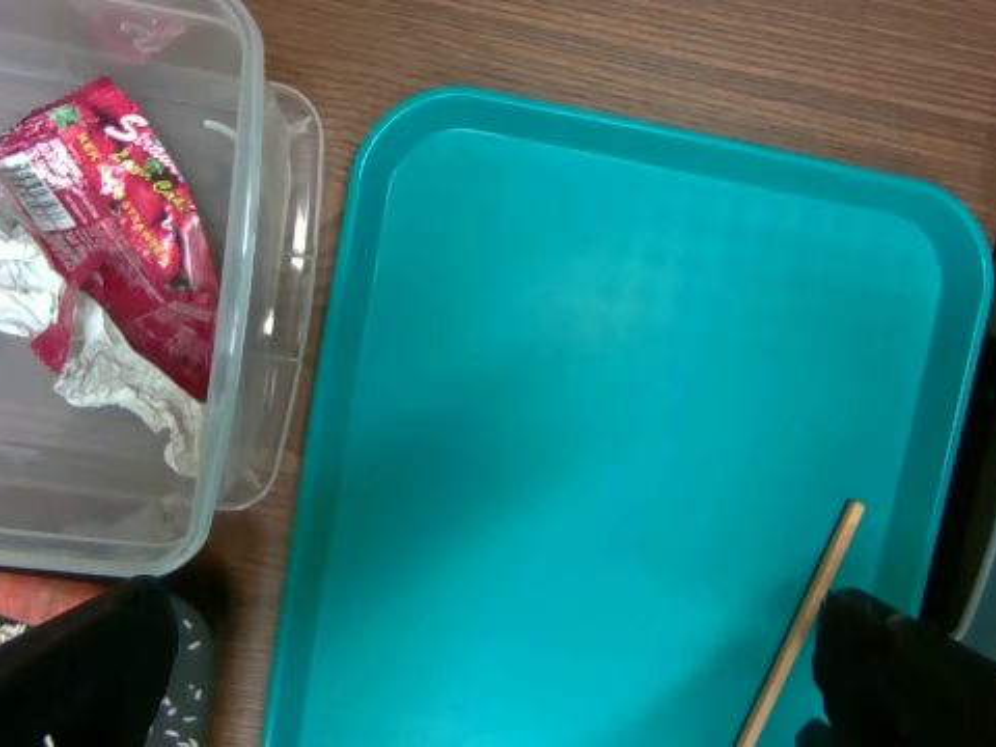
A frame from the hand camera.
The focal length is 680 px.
How much should the end effector move right or left, up or down, and forward or back to get to the red wrapper at pixel x=84, y=164?
a) 167 mm to the left, then 30 mm down, then 209 mm forward
b) 167 mm to the right, then 30 mm down, then 209 mm forward
c) 167 mm to the right, then 30 mm up, then 209 mm forward
d) 167 mm to the left, then 30 mm up, then 209 mm forward
Answer: d
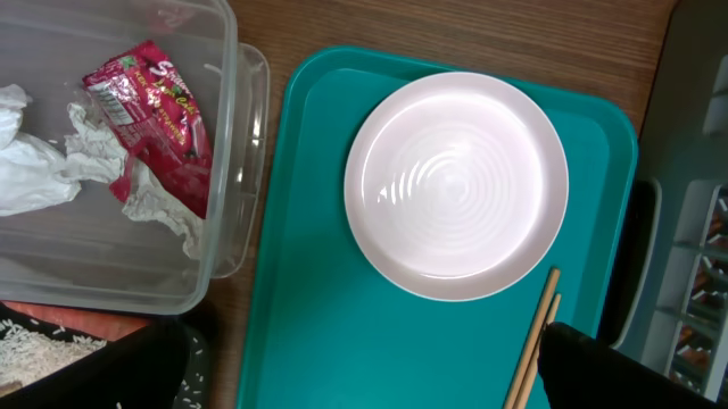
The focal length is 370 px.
How much should the end effector move right or left, up or down, and forward or back to get to the red wrapper at pixel x=138, y=89?
a) 167 mm to the left, then 31 mm up, then 209 mm forward
b) 167 mm to the right, then 31 mm down, then 209 mm forward
c) 167 mm to the left, then 31 mm down, then 209 mm forward
d) 167 mm to the right, then 31 mm up, then 209 mm forward
Answer: a
